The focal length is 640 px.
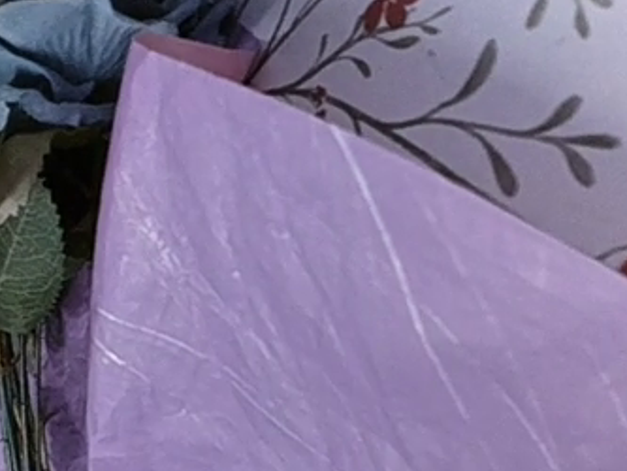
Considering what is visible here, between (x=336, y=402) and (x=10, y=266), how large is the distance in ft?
0.29

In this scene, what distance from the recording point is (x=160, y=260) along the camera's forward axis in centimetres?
11.8

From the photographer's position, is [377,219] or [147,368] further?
[147,368]

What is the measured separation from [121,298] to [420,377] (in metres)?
0.07

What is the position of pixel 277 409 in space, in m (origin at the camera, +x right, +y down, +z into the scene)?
(-0.007, 0.031, 0.113)

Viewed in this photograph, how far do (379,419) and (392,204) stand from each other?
0.108 feet

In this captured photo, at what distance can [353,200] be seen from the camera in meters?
0.09

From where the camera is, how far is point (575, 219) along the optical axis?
0.08 meters

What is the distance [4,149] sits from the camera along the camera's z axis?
123mm

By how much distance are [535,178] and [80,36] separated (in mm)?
88

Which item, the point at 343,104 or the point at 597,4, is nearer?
the point at 597,4

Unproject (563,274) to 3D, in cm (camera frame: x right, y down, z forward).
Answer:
(2.9, 0.4, 7.1)

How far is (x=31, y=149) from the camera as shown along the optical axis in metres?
0.12

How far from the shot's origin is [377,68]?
4.49 inches

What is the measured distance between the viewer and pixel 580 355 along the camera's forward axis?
0.07 meters

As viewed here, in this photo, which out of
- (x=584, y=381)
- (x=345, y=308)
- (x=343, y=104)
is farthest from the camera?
(x=343, y=104)

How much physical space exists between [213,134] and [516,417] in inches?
2.43

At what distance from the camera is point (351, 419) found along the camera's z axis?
99mm

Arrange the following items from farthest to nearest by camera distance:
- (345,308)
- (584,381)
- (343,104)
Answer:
1. (343,104)
2. (345,308)
3. (584,381)

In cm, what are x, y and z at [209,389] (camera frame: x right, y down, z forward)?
(-2.1, 3.0, 12.4)

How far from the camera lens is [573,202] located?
80mm

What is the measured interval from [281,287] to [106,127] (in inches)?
2.28
